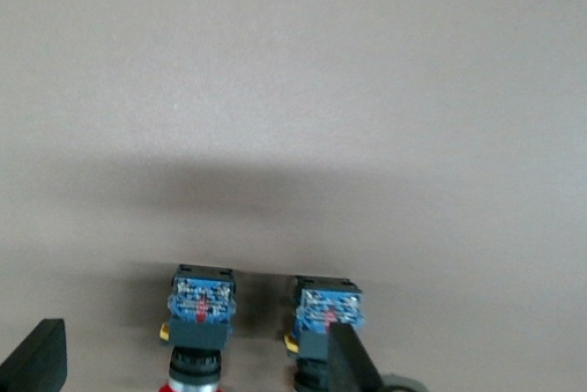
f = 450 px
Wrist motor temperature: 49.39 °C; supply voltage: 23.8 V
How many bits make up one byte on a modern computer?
Eight bits
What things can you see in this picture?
Two blue and black switch-like electrical parts on a plain greyish surface, with dark gripper fingers at the bottom edge.
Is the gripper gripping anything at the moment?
No, it doesn't appear to be gripping anything, though its right finger partly covers one of the parts from this view.
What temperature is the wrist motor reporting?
49.39 °C
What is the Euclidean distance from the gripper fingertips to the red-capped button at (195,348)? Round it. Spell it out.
nine centimetres
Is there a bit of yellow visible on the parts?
Yes, there is a small patch of yellow on the side of each one.
